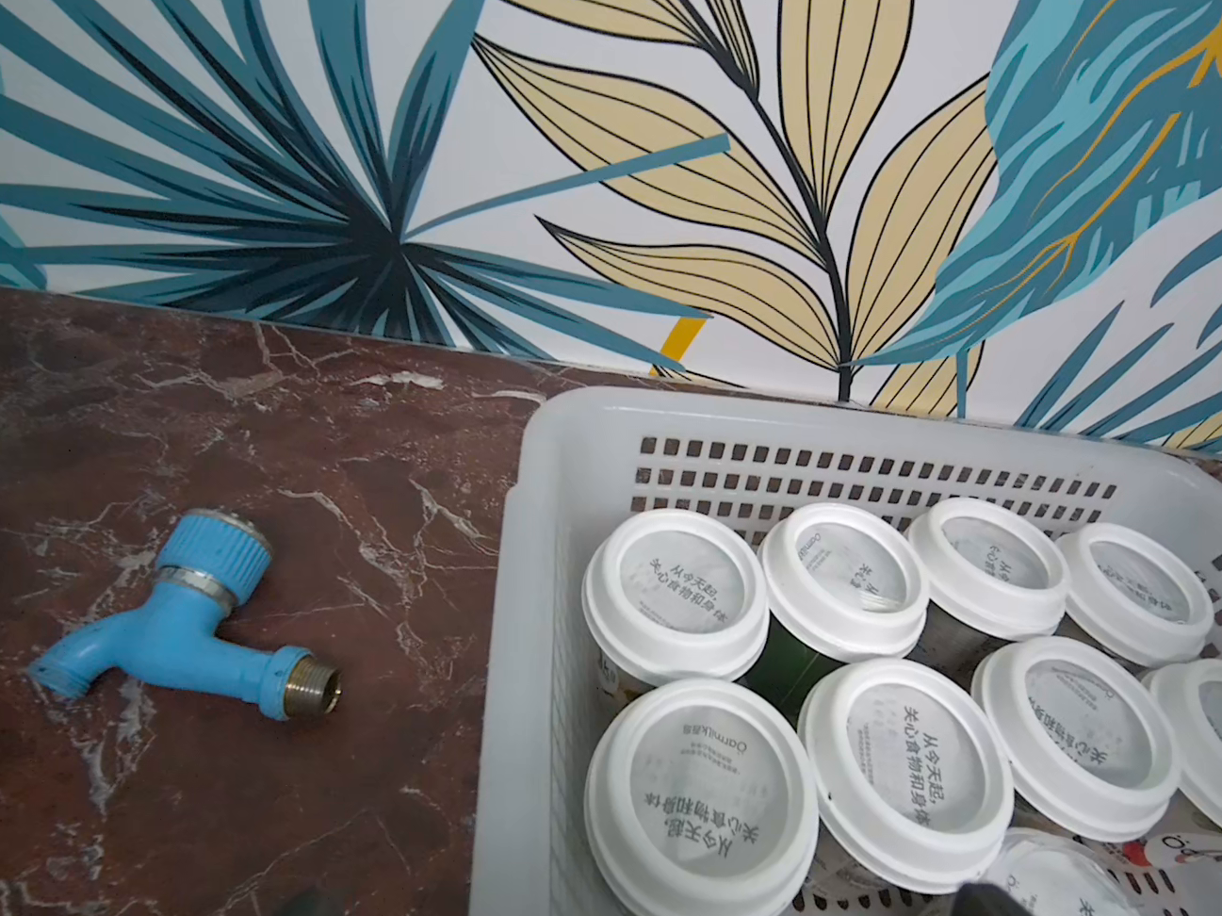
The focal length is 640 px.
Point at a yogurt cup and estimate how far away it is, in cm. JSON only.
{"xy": [699, 788], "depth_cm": 19.7}
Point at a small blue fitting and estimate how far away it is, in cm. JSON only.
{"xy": [159, 643], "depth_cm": 24.9}
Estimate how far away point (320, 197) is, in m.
0.402
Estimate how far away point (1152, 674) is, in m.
0.268
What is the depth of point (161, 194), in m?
0.395
